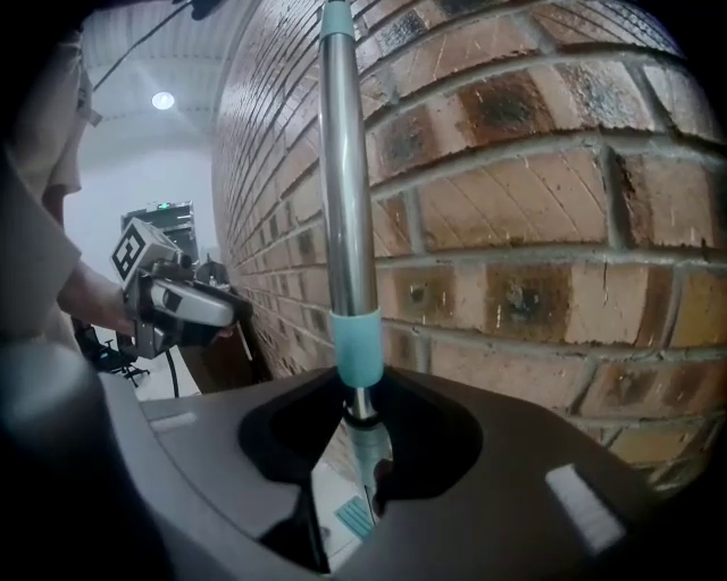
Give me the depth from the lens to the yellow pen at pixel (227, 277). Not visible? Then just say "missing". missing
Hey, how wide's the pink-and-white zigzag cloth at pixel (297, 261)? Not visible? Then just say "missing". missing
